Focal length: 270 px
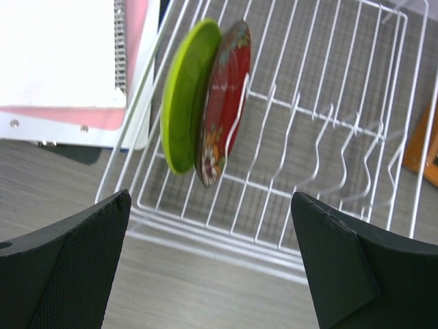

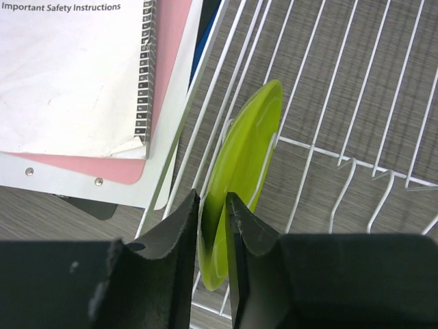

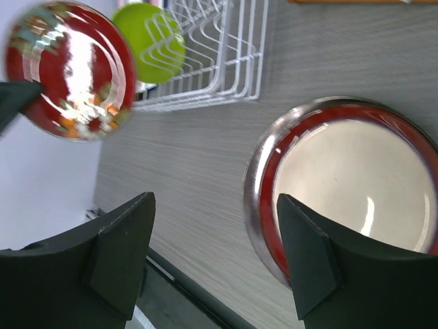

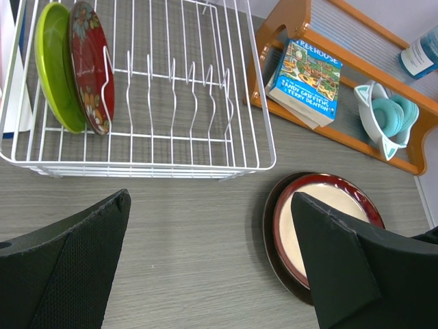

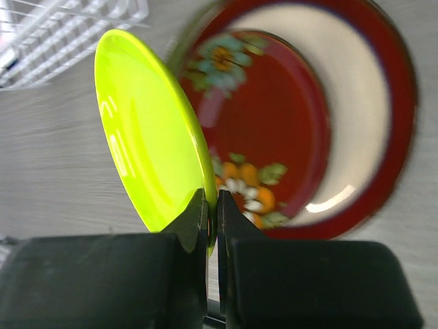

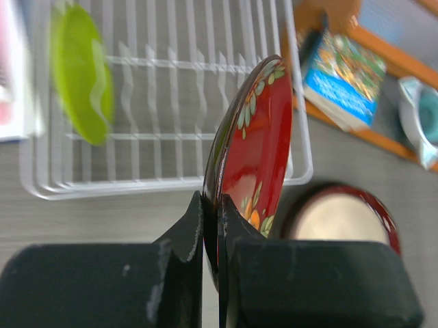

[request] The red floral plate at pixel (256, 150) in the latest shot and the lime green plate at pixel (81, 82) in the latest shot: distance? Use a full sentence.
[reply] The red floral plate at pixel (256, 150) in the latest shot and the lime green plate at pixel (81, 82) in the latest shot sit about 198 mm from each other.
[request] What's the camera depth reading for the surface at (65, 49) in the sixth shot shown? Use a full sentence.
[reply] In camera coordinates, the surface at (65, 49) in the sixth shot shown has a depth of 243 mm.
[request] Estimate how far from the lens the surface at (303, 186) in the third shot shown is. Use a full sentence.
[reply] The camera is separated from the surface at (303, 186) in the third shot shown by 312 mm.
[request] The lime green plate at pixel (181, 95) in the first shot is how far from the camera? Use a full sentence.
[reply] In camera coordinates, the lime green plate at pixel (181, 95) in the first shot has a depth of 205 mm.
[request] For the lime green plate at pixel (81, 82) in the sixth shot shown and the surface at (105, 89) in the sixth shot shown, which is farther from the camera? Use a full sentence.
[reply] In terms of distance to the camera, between the lime green plate at pixel (81, 82) in the sixth shot shown and the surface at (105, 89) in the sixth shot shown the larger belongs to the surface at (105, 89) in the sixth shot shown.
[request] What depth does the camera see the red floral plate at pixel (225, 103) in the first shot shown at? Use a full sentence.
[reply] From where the picture was taken, the red floral plate at pixel (225, 103) in the first shot shown is about 268 mm away.
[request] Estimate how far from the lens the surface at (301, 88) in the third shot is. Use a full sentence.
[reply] The depth of the surface at (301, 88) in the third shot is 353 mm.
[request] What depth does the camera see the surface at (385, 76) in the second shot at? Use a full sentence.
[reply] From where the picture was taken, the surface at (385, 76) in the second shot is about 270 mm away.
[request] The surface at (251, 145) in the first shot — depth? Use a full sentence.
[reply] The range from the camera to the surface at (251, 145) in the first shot is 346 mm.
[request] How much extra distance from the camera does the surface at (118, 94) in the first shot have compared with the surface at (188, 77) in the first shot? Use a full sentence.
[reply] The additional distance from the camera to the surface at (118, 94) in the first shot, beyond the surface at (188, 77) in the first shot, is 106 mm.
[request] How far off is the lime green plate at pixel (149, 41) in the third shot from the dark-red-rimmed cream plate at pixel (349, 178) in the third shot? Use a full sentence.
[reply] As the crow flies, the dark-red-rimmed cream plate at pixel (349, 178) in the third shot to the lime green plate at pixel (149, 41) in the third shot is 432 mm.
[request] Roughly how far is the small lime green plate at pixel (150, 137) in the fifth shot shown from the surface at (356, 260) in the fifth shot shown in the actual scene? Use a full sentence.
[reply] Between the small lime green plate at pixel (150, 137) in the fifth shot shown and the surface at (356, 260) in the fifth shot shown, the distance is 178 mm.
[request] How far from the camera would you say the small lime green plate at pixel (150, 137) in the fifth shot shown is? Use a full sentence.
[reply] The estimated depth of the small lime green plate at pixel (150, 137) in the fifth shot shown from the camera is 194 mm.
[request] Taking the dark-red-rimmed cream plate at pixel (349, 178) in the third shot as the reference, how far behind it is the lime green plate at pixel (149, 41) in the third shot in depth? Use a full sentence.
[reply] The difference in camera distance, the lime green plate at pixel (149, 41) in the third shot minus the dark-red-rimmed cream plate at pixel (349, 178) in the third shot, is 231 mm.
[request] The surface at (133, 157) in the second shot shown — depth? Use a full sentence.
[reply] The picture puts the surface at (133, 157) in the second shot shown at a depth of 263 mm.
